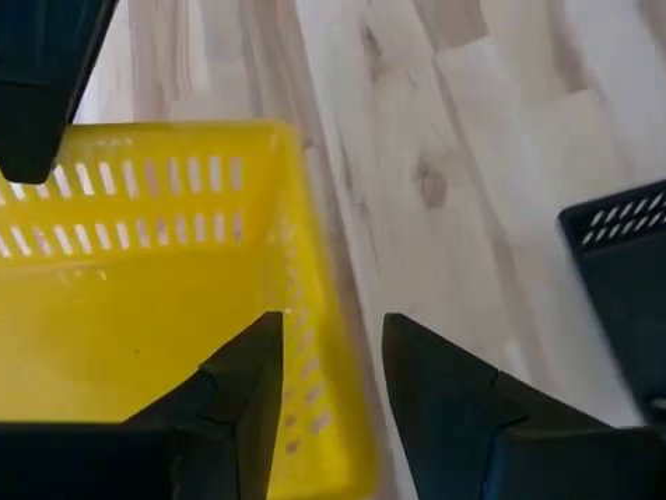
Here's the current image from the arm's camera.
Prompt: Which way, right or left, is the correct direction to pan the camera to centre the yellow basket at pixel (49,296)?
Response: left

Prompt: For the shortest reach from an image edge to the yellow basket at pixel (49,296), should the arm enter from the right or left edge?
Response: left

